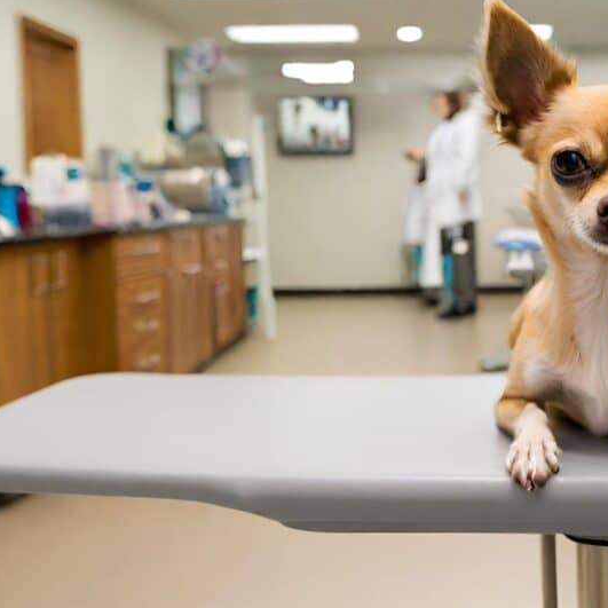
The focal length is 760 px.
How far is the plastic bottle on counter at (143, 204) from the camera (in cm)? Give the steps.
Opposite edges: (143, 179), (144, 223)
Actual size: about 20.4 cm
Apparent size = sqrt((144 - 143)^2 + (223 - 179)^2) = 44 px
Depth = focal length * actual size / apparent size = 760 * 20.4 / 44 = 352.4 cm
